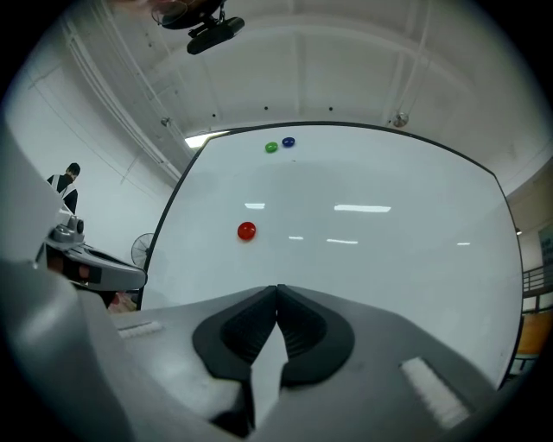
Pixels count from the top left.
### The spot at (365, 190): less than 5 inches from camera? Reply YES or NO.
NO

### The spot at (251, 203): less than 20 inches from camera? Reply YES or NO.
YES

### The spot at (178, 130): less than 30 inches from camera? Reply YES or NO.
NO

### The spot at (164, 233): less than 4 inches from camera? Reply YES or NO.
NO

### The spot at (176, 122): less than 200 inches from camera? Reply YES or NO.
YES

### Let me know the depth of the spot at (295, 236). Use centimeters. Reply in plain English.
Relative to the camera, the spot at (295, 236) sits at a depth of 18.7 centimeters.

